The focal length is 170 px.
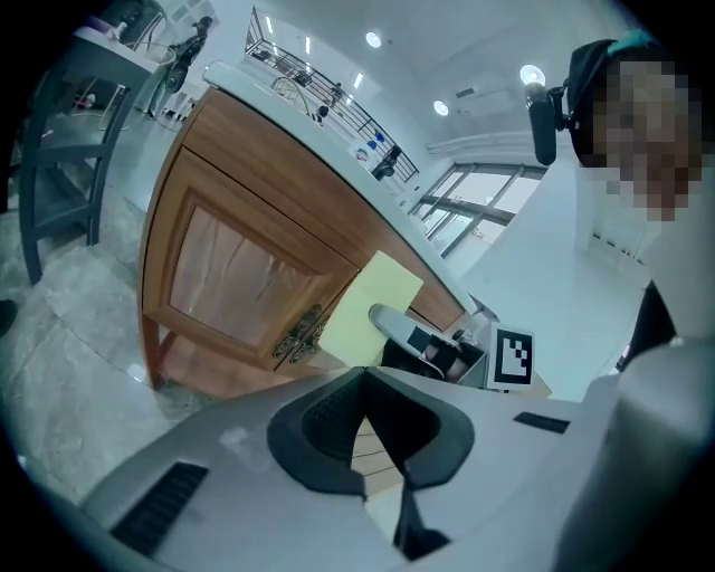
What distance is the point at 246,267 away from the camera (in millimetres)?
197

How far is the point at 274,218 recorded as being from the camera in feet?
0.568

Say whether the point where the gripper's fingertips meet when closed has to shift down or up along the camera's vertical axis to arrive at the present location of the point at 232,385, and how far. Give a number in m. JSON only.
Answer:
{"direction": "down", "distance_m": 0.259}

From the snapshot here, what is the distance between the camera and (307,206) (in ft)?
0.575

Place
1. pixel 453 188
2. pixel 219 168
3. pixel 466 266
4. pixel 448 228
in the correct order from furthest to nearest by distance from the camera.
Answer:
pixel 453 188
pixel 448 228
pixel 466 266
pixel 219 168

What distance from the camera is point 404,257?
0.790 ft

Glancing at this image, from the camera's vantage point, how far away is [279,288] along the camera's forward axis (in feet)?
0.734

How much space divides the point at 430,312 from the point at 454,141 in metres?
6.026

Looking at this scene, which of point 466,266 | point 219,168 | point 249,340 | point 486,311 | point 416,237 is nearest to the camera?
point 219,168

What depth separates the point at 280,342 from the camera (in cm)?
26.1

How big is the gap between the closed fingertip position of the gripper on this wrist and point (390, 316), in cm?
8.5

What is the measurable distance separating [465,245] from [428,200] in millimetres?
2304

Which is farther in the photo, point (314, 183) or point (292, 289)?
point (292, 289)

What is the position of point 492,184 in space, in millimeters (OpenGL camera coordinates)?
(3119, 2379, -3052)

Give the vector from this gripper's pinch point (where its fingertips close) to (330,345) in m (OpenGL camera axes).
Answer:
(-0.046, -0.023, -0.094)

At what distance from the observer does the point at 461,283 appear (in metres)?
2.504

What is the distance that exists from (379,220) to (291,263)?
0.125m

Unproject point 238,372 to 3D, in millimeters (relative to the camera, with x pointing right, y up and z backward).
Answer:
(-396, -286, -444)

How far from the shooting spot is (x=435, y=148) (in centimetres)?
442.5

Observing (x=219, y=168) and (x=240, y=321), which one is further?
(x=240, y=321)

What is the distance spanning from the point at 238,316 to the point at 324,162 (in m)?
0.247

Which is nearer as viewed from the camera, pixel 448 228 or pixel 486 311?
pixel 486 311

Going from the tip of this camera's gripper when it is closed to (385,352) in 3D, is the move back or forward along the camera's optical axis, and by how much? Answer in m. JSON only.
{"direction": "forward", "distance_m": 0.089}

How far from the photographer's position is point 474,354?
0.454ft

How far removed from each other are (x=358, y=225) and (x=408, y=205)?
5.681 meters

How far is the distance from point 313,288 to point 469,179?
17.923 ft

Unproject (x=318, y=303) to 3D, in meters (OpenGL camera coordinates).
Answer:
(-0.061, -0.027, -0.243)
